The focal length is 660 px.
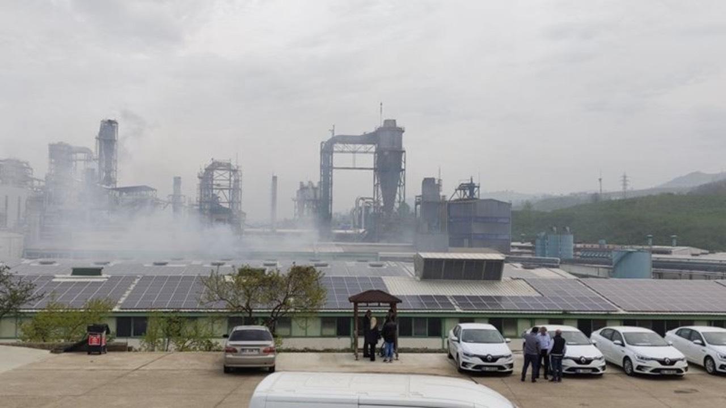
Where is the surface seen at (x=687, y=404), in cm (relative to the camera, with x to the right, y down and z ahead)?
(760, 471, 1541)

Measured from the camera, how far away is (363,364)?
20812mm

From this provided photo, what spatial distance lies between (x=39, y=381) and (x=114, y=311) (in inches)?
727

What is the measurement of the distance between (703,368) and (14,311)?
29031 millimetres

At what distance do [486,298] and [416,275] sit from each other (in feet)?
26.1

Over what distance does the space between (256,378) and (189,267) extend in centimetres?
3639

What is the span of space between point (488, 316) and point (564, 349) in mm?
18357

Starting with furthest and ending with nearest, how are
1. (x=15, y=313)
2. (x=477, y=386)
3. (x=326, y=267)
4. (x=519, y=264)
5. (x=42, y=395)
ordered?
(x=519, y=264), (x=326, y=267), (x=15, y=313), (x=42, y=395), (x=477, y=386)

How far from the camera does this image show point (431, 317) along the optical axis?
36.2m

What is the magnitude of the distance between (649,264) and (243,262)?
4265 cm

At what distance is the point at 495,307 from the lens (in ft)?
122

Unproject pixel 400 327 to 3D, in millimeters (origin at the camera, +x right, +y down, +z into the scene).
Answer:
(2037, 6794, 36094)

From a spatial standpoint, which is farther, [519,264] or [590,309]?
[519,264]

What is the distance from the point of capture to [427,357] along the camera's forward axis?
2241 cm

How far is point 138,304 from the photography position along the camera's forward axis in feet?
120

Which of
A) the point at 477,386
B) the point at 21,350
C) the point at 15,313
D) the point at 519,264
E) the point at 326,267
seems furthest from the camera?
the point at 519,264

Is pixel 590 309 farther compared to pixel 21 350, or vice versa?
pixel 590 309

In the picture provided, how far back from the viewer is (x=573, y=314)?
36.6 m

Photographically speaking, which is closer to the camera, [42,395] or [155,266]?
[42,395]

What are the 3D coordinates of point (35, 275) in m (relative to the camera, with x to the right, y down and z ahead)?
(-21.63, 4.74, 43.47)

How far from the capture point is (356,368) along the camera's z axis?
19.8 metres

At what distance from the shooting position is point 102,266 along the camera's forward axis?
184ft

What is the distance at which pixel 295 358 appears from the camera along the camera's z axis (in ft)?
72.0
